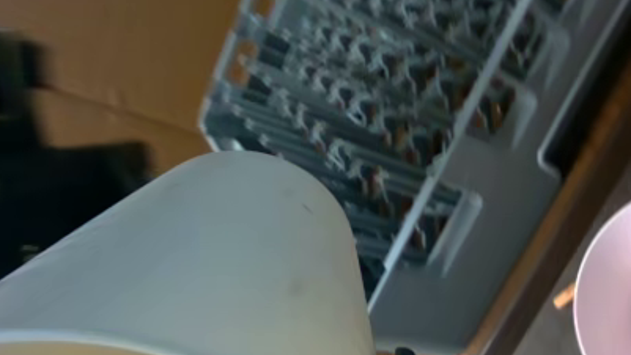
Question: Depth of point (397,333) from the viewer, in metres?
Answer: 0.336 m

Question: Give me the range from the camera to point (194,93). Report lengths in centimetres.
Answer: 89.2 cm

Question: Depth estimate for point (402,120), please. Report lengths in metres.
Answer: 0.477 m

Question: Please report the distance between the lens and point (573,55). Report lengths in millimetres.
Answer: 294 mm

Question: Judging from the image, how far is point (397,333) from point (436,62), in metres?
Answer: 0.247 m

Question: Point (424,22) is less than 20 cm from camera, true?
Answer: no

